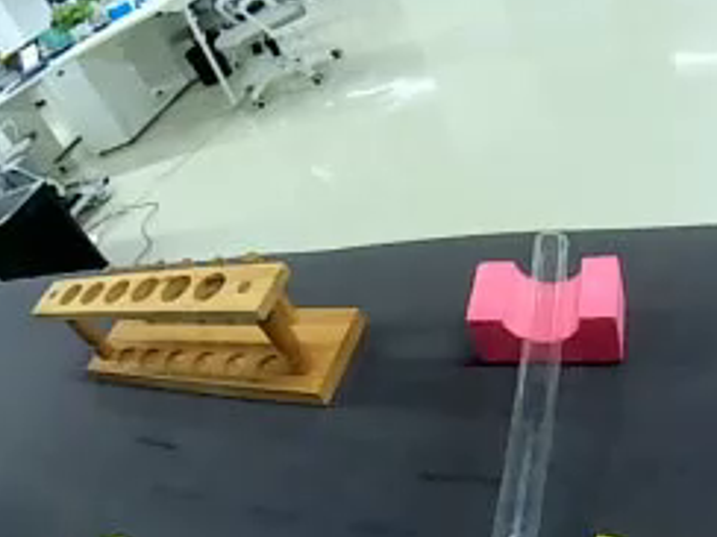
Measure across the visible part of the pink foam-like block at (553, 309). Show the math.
True size ≈ 8.0 cm
Edge pixels: (468, 309), (624, 309)
Apparent size = 624 - 468 = 156 px
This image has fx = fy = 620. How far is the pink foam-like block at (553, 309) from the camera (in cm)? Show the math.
Depth = focal length · true size / apparent size = 620 · 8.0 / 156 = 31.8 cm
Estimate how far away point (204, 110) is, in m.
3.48
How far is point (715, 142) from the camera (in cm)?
163.1
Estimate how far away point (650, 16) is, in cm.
231.8
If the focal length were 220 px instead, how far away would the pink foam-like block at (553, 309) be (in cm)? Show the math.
Depth = focal length · true size / apparent size = 220 · 8.0 / 156 = 11.3 cm
